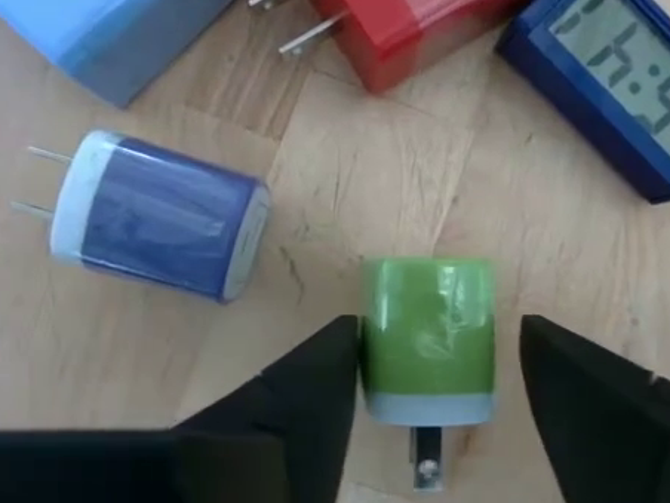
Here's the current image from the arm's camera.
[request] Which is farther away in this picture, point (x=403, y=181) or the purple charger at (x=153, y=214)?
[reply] point (x=403, y=181)
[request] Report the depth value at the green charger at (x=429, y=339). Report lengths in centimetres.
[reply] 9.1 centimeters
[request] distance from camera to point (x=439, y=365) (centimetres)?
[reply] 9.1 centimeters
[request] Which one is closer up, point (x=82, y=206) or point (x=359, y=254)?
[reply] point (x=82, y=206)
